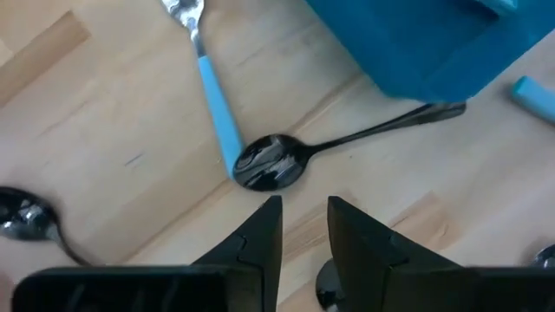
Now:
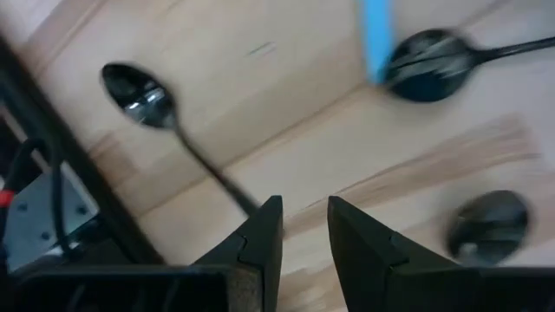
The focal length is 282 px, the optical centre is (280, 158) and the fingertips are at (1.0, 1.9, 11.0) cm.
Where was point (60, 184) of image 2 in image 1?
out of view
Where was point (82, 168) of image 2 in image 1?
out of view
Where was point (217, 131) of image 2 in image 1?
[102, 235]
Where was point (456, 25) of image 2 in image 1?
[286, 129]
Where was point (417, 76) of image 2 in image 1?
[259, 174]
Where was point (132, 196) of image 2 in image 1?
out of view
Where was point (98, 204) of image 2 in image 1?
out of view
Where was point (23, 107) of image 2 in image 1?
out of view
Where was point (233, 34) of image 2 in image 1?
[109, 148]
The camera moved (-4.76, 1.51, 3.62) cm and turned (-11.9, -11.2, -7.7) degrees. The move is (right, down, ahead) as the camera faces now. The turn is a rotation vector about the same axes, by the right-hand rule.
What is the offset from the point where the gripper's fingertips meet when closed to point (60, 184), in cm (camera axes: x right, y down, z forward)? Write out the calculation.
In image 1: out of view, so can't triangulate
Depth by eye ≈ 21.3 cm
Right of the camera ≈ -16.8 cm
Down from the camera ≈ 2.0 cm
Offset = (right, down, depth) - fingertips = (-16.8, 2.0, 21.3) - (1.0, 1.9, 11.0) = (-17.8, 0.1, 10.3) cm
Between the fingers? no
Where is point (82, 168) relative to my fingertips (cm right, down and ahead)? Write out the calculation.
In image 1: out of view, so can't triangulate
Depth by eye ≈ 22.1 cm
Right of the camera ≈ -15.7 cm
Down from the camera ≈ 0.8 cm
Offset = (right, down, depth) - fingertips = (-15.7, 0.8, 22.1) - (1.0, 1.9, 11.0) = (-16.7, -1.1, 11.1) cm
Between the fingers? no
